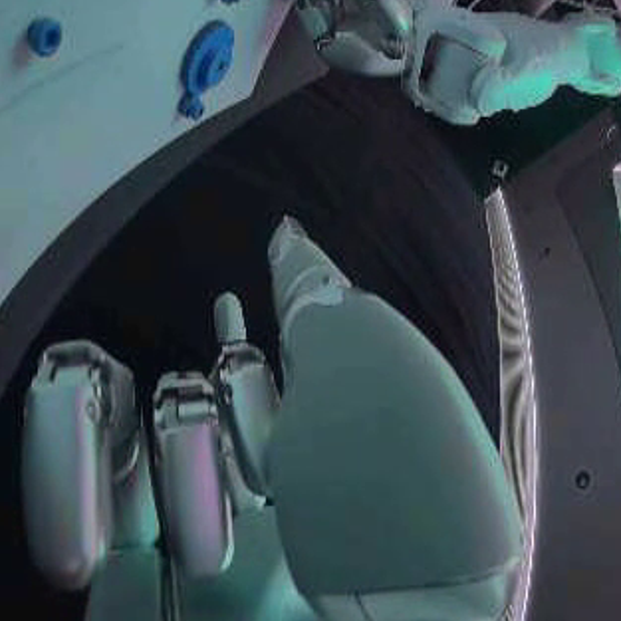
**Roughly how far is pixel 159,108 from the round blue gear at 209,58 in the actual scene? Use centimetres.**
5.6

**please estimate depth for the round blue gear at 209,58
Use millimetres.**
189

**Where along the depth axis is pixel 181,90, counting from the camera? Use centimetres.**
20.6

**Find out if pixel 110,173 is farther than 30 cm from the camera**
No

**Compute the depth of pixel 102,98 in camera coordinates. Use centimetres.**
12.7

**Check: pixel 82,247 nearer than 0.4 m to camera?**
Yes

